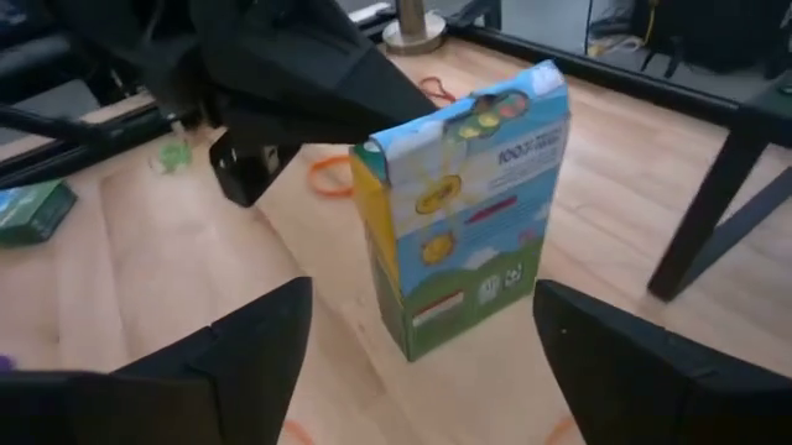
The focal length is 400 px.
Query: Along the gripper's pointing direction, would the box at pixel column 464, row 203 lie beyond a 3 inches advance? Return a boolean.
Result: False
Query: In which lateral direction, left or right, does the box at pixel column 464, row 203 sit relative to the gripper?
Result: Right.
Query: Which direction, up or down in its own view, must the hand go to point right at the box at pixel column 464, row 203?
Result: Up.
